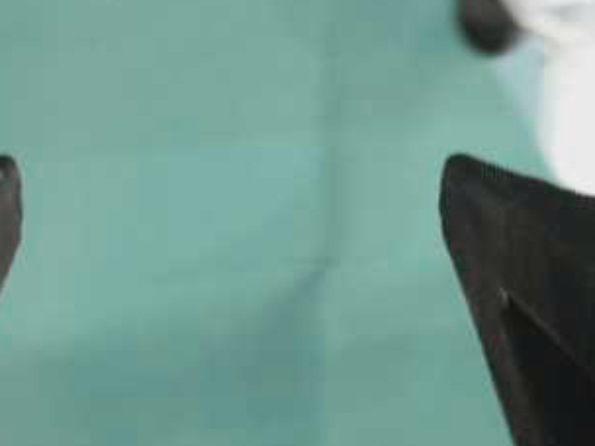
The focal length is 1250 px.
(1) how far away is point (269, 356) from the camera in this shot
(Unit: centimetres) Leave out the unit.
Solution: 52
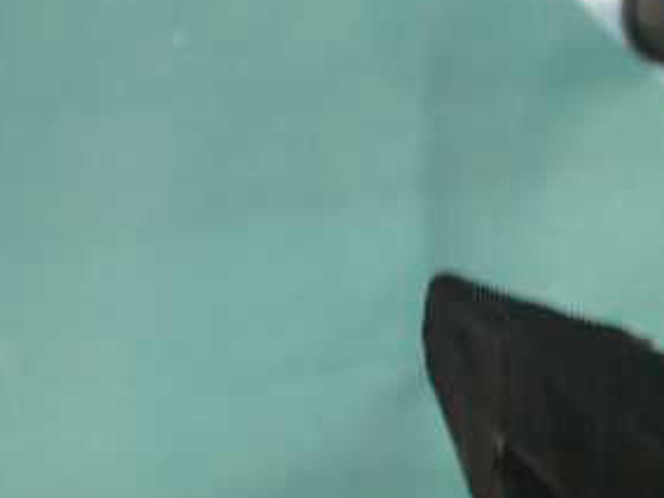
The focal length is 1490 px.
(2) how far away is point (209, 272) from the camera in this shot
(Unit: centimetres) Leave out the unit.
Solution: 46
